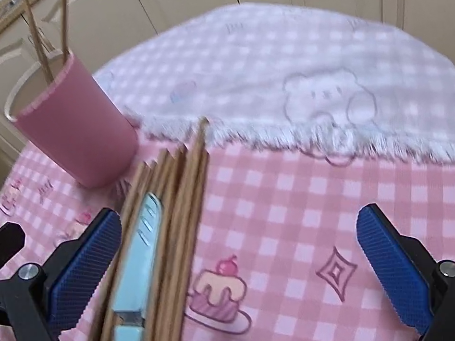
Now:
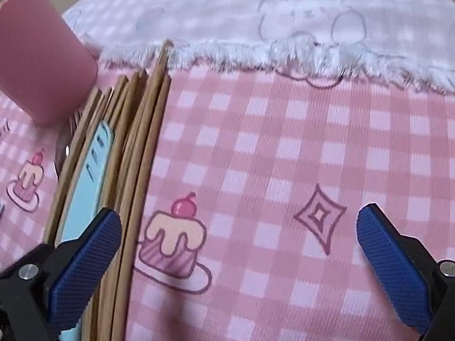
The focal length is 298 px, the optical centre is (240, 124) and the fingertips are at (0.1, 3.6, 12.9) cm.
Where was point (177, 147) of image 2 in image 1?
[218, 217]
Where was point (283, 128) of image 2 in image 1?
[307, 201]
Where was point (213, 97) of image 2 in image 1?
[247, 173]
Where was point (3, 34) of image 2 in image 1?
[54, 112]
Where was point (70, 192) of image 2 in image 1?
[125, 253]
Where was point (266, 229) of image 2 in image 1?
[294, 283]
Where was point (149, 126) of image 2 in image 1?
[193, 197]
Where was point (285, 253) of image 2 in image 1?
[309, 301]
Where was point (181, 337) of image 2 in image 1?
out of view
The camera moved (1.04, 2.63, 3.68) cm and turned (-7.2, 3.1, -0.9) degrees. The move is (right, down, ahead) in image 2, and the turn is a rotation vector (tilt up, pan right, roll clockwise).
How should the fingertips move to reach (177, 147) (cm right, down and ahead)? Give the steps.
Match in image 1: (218, 217)
Lens distortion: too large to triangulate
Depth ≈ 17.7 cm
Right of the camera = (x - centre x) · depth / focal length = (177 - 240) · 17.7 / 298 = -3.7 cm
Down from the camera = (y - centre y) · depth / focal length = (147 - 124) · 17.7 / 298 = 1.4 cm
Offset = (right, down, depth) - fingertips = (-3.7, 1.4, 17.7) - (0.1, 3.6, 12.9) = (-3.8, -2.2, 4.8) cm
Would closing now pinch that exact spot? no
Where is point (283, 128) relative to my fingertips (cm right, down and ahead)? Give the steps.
Match in image 1: (307, 201)
Lens distortion: too large to triangulate
Depth ≈ 16.7 cm
Right of the camera = (x - centre x) · depth / focal length = (283 - 240) · 16.7 / 298 = 2.4 cm
Down from the camera = (y - centre y) · depth / focal length = (128 - 124) · 16.7 / 298 = 0.2 cm
Offset = (right, down, depth) - fingertips = (2.4, 0.2, 16.7) - (0.1, 3.6, 12.9) = (2.3, -3.4, 3.8) cm
Would closing now pinch that exact spot? no
